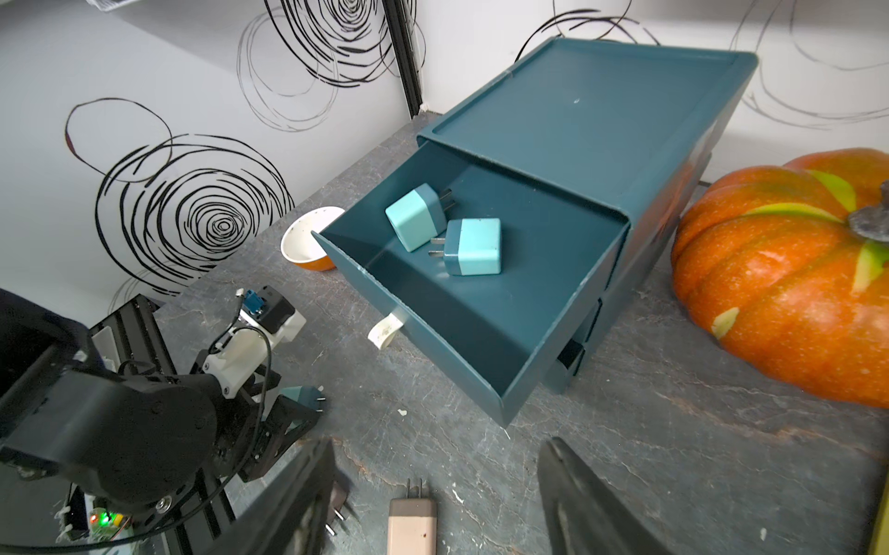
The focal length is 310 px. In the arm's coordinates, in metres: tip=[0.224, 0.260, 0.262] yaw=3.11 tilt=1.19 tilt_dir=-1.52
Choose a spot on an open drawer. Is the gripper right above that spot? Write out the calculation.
Open drawer: pixel (480, 346)
Spot straight below the gripper: (497, 527)
Offset right in the image ≈ 0.010 m (measured in the arm's xy plane; from this camera angle, the point appears left of the landing spot)
Offset up in the image ≈ 0.087 m
Image right, in the arm's axes = (cos(yaw), sin(yaw)) = (cos(3.11), sin(3.11)) = (-1.000, 0.032)
Image up, in the arm's axes = (-sin(yaw), cos(yaw)) = (-0.032, -1.000)
Move = offset right · image right + offset up · image up = 0.010 · (-1.000, 0.032) + 0.087 · (-0.032, -1.000) = (-0.013, -0.087) m
Goal = tip + move = (0.224, 0.260) + (-0.013, -0.087) = (0.211, 0.173) m
Length of the move = √((-0.013)² + (-0.087)²) = 0.088 m
Lined up (within 0.02 m)? 0.088 ≥ 0.02, so no
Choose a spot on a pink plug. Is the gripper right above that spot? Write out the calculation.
Pink plug: pixel (412, 527)
Spot straight below the gripper: (497, 527)
Offset right in the image ≈ -0.072 m
Offset up in the image ≈ 0.000 m
Image right, in the arm's axes = (cos(yaw), sin(yaw)) = (cos(3.11), sin(3.11)) = (-1.000, 0.032)
Image up, in the arm's axes = (-sin(yaw), cos(yaw)) = (-0.032, -1.000)
Move = offset right · image right + offset up · image up = -0.072 · (-1.000, 0.032) + 0.000 · (-0.032, -1.000) = (0.072, -0.002) m
Goal = tip + move = (0.224, 0.260) + (0.072, -0.002) = (0.296, 0.258) m
Length of the move = √(0.072² + (-0.002)²) = 0.072 m
Lined up (within 0.02 m)? 0.072 ≥ 0.02, so no
